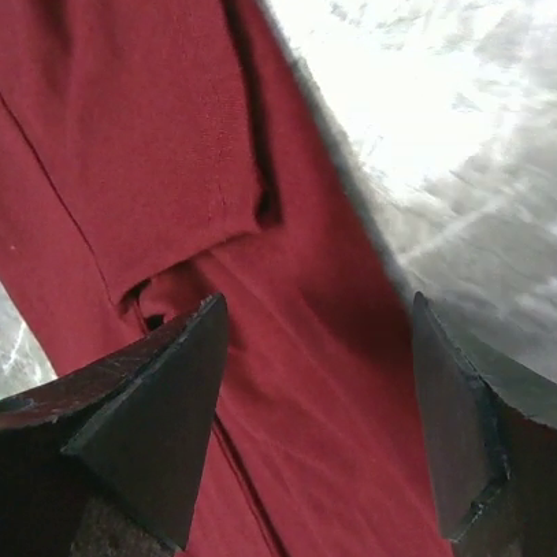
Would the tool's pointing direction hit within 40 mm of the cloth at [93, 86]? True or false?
false
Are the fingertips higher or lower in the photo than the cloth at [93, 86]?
lower
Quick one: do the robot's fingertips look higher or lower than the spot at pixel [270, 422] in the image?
higher
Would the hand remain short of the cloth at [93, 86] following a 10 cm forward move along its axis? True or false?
false
